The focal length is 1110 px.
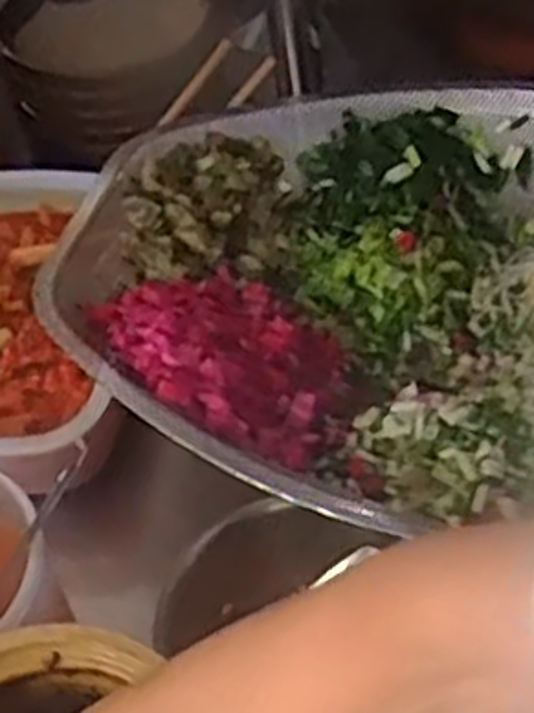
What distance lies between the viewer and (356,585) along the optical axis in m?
0.345

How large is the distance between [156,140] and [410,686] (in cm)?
55.3

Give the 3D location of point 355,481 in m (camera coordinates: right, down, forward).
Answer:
(0.050, 0.071, 0.627)

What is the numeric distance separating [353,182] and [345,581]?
488 mm

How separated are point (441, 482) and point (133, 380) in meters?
0.189

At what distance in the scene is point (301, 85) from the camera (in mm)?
913

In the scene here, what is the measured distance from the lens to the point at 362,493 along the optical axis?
62.2cm

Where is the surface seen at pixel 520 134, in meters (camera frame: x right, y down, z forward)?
(0.186, -0.161, 0.828)

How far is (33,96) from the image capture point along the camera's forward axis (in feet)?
3.321

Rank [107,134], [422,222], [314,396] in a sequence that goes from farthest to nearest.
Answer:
[107,134], [422,222], [314,396]

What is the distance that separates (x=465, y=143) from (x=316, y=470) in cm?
31.7

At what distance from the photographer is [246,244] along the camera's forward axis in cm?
79.2

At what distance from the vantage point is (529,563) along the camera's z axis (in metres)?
0.321

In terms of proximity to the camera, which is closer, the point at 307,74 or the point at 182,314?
the point at 182,314

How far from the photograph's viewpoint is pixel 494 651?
0.320m

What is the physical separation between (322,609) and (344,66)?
95.5 cm

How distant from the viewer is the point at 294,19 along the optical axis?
2.850 ft

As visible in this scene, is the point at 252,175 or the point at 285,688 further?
the point at 252,175

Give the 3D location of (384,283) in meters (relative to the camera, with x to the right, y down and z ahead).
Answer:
(0.079, -0.048, 0.746)

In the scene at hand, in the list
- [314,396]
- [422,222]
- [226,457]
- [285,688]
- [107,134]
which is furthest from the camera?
[107,134]

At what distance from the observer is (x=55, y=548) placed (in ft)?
2.758

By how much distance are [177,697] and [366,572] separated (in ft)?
0.236

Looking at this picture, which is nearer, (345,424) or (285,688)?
(285,688)
